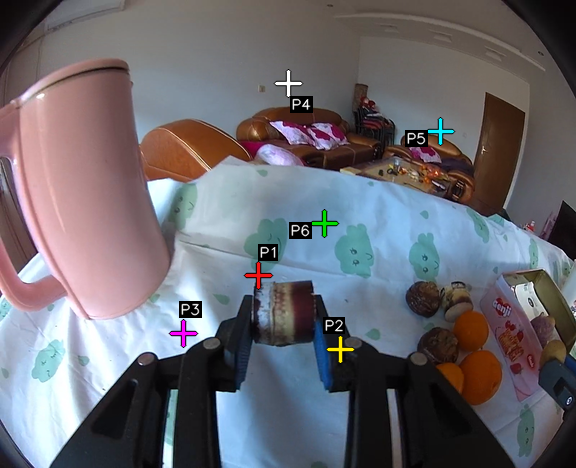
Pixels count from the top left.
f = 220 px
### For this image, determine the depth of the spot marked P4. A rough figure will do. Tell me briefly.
It's about 241 cm away.

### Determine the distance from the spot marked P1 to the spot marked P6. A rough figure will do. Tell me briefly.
It's about 9 cm.

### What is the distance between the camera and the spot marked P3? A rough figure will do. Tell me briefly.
Maybe 15 cm.

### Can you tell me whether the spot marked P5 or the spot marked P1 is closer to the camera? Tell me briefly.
It's the spot marked P1.

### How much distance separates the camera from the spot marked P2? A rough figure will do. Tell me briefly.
8 cm or so.

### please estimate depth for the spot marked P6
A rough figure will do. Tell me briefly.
Somewhere near 24 cm.

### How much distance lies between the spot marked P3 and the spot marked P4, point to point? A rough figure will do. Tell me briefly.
Approximately 322 cm.

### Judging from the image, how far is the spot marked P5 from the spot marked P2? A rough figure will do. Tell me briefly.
Close to 450 cm.

